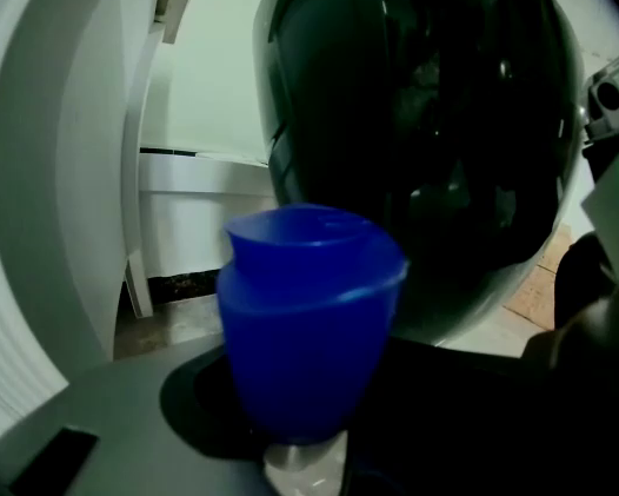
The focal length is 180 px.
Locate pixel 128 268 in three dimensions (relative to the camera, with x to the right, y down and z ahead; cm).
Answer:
(-41.0, 5.3, 28.9)

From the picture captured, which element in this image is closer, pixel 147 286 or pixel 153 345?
pixel 153 345

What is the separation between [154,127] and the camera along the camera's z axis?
1.108 feet

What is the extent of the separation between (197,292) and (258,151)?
0.548 m

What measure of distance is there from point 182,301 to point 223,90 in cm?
72.2

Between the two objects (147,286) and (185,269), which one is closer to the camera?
(147,286)

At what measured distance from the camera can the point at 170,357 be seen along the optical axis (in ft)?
0.926

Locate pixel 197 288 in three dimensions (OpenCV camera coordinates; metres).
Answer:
(-0.335, 0.126, 0.469)

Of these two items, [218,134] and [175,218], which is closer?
[175,218]

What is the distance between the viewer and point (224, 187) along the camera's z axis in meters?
0.437

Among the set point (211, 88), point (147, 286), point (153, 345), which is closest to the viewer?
point (153, 345)

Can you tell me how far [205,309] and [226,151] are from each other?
52.1 centimetres

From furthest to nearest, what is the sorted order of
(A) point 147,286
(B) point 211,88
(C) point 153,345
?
1. (B) point 211,88
2. (A) point 147,286
3. (C) point 153,345

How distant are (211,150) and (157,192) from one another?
0.827 feet

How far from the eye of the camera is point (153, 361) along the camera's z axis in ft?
0.845

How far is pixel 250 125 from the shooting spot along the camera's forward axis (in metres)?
0.551

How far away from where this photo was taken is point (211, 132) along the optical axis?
46.5 cm

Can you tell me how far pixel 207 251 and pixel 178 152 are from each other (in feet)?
1.080

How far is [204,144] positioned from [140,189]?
269 mm

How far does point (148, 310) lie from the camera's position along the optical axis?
34.7cm

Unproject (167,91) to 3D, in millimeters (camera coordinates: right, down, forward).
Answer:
(-414, -472, 318)

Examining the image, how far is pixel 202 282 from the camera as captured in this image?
47.7 cm

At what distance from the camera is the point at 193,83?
1.199 ft
